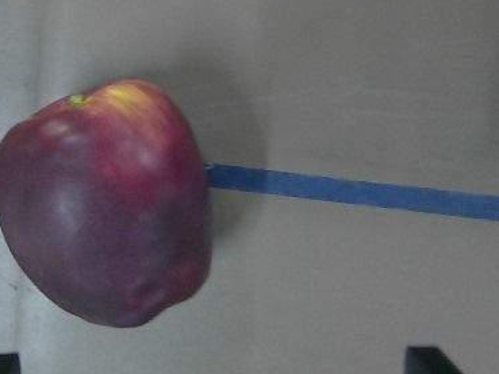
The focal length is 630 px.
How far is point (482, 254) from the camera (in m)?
0.226
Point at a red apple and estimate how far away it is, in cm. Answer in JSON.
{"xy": [100, 184], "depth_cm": 18.5}
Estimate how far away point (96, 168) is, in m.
0.186
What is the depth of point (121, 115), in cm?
19.6
